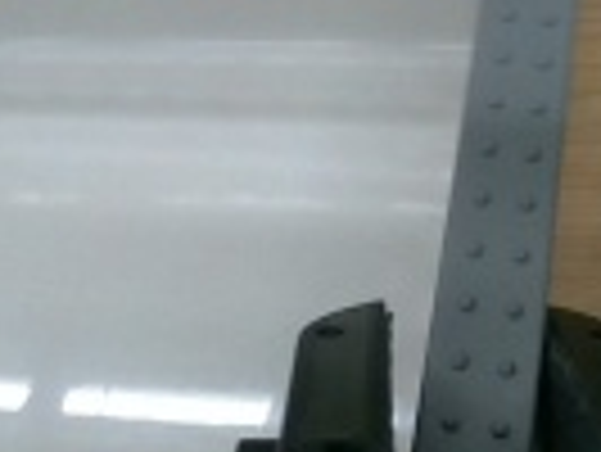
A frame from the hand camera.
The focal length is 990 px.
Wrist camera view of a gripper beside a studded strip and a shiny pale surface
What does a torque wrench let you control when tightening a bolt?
How much torque is applied
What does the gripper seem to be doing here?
Possibly gripping the studded strip
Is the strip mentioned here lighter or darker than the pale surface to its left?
Darker
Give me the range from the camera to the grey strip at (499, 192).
97 mm
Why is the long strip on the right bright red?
It isn't red; it's grey.
